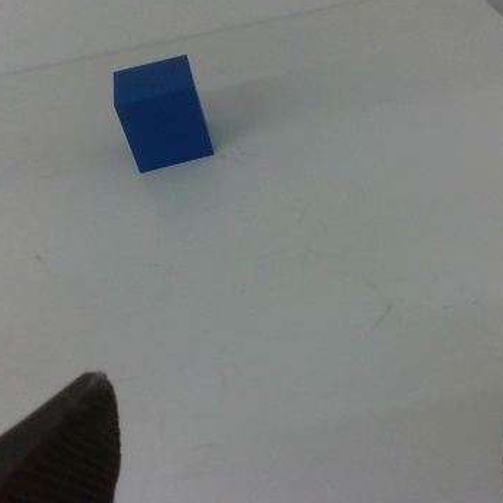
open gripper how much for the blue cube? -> 2.0 inches
